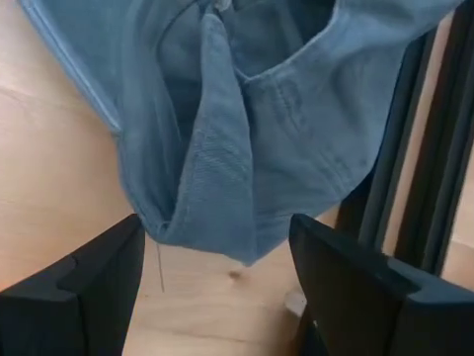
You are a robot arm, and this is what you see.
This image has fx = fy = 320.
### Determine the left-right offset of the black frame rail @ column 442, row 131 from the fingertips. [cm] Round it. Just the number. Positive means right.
16

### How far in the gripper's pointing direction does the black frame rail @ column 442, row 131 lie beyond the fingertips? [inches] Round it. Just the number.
5

